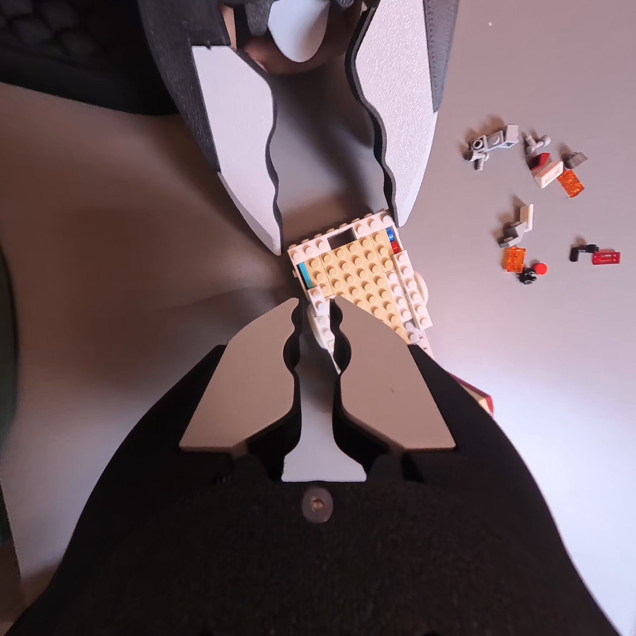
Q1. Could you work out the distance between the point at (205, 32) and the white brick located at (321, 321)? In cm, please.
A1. 12.6 centimeters

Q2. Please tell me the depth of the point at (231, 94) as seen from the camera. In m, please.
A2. 0.103 meters

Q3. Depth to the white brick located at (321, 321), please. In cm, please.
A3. 15.6 centimeters

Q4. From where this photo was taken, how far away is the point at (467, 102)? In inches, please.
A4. 6.6 inches

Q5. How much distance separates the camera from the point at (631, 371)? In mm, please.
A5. 197 millimeters

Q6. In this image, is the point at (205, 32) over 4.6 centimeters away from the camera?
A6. yes

